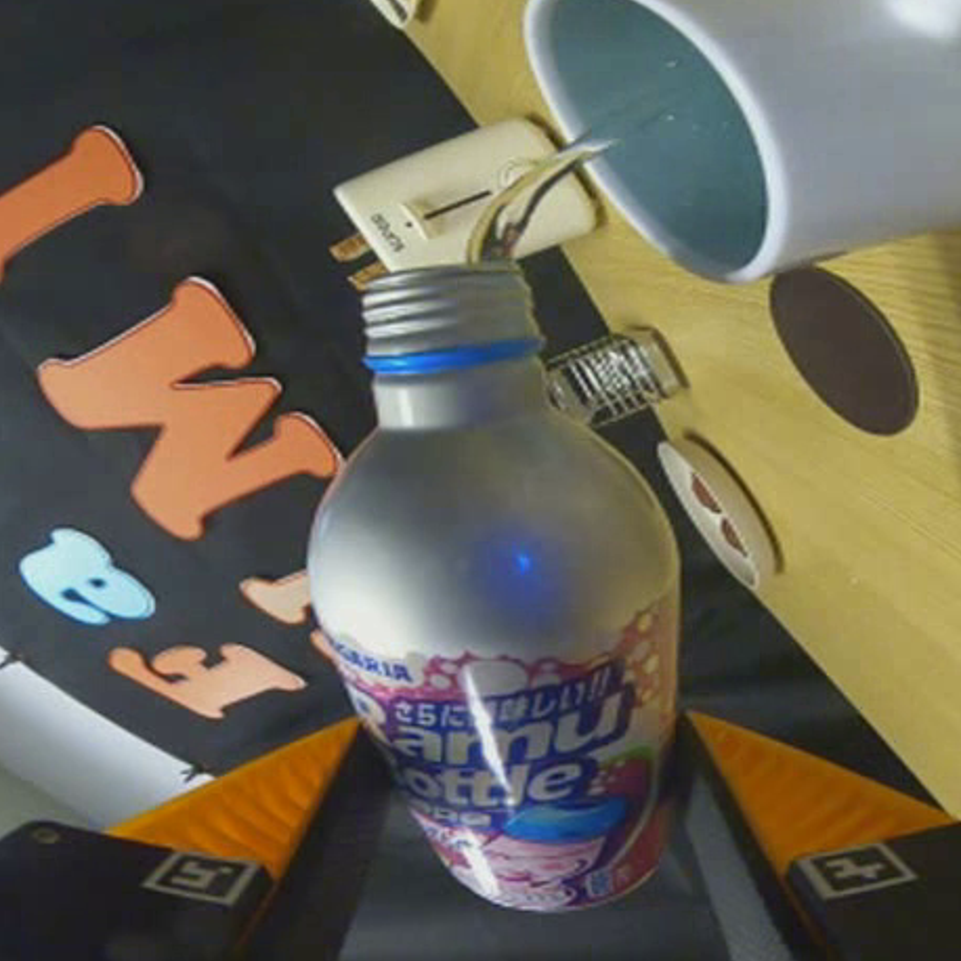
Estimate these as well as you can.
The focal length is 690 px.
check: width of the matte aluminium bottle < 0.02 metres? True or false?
false
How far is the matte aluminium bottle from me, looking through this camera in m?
The z-distance from the camera to the matte aluminium bottle is 0.099 metres.
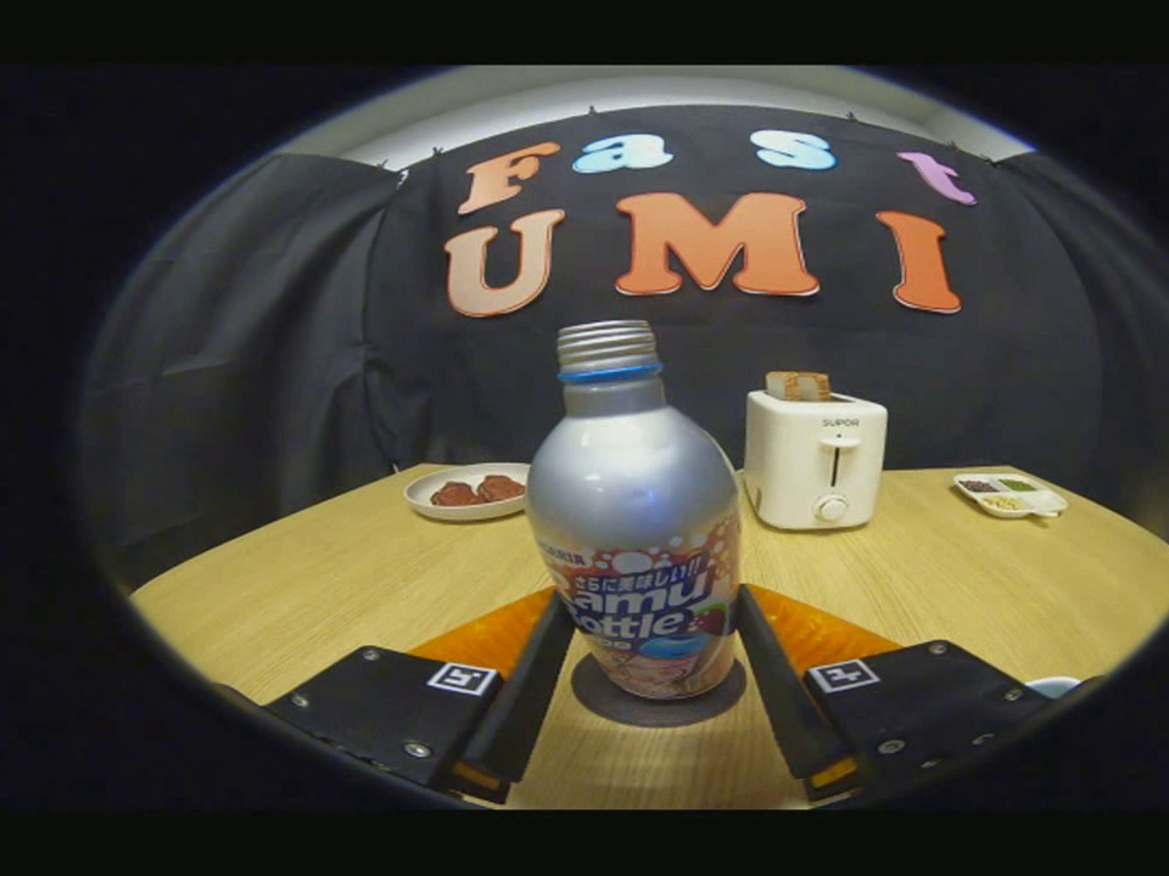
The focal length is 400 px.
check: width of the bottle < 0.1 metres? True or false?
true
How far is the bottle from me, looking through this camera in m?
The z-distance from the camera to the bottle is 0.100 metres.
